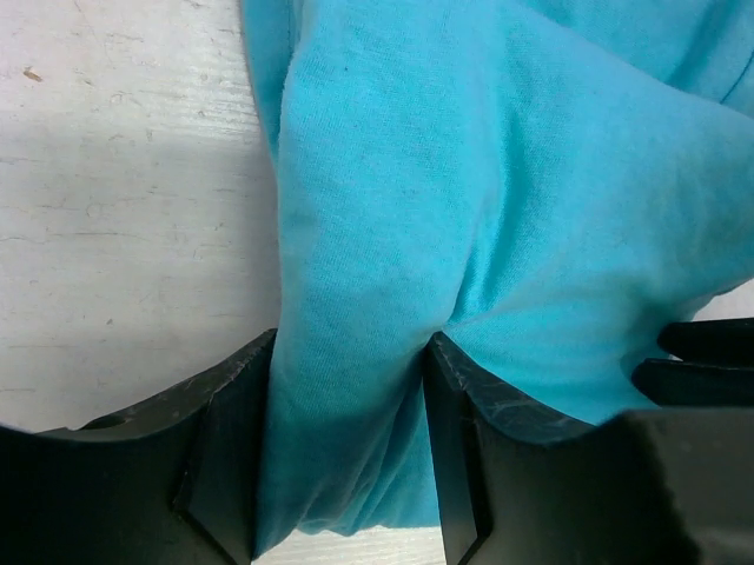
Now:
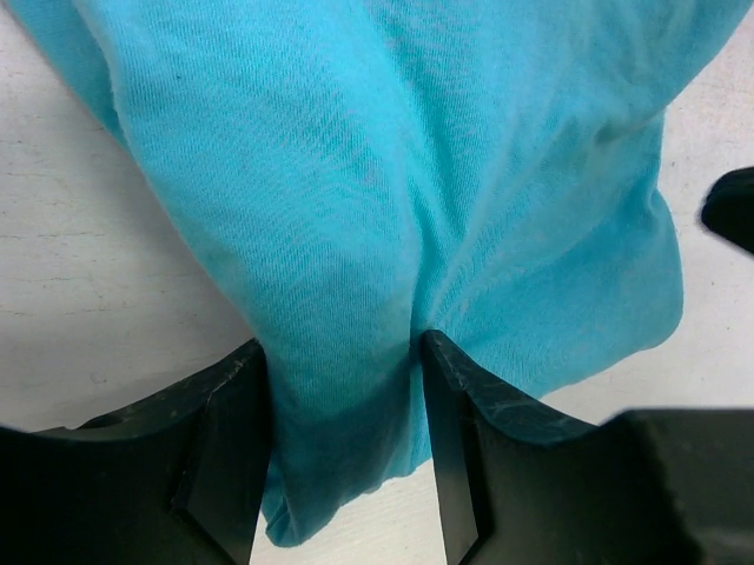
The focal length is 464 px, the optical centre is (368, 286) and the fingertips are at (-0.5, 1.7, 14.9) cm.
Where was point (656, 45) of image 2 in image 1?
[712, 243]
